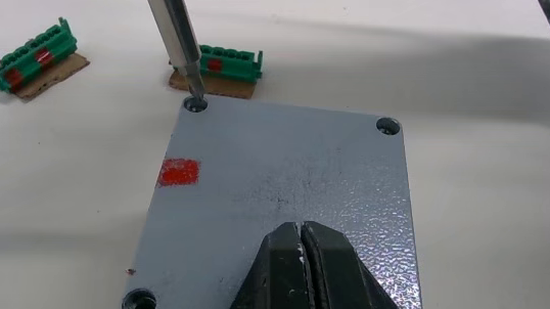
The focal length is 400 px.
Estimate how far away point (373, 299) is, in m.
0.069
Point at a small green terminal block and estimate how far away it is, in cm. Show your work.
Position in the image: (54, 45)
Opposite edges: (25, 44), (42, 70)
Size in pixels = √((42 - 25)² + (70 - 44)²) = 31 px
Real size ≈ 1.4 cm
Distance = focal length · real size / size in pixels = 400 · 1.4 / 31 = 18.1 cm
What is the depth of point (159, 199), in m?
0.103
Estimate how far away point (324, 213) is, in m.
0.106
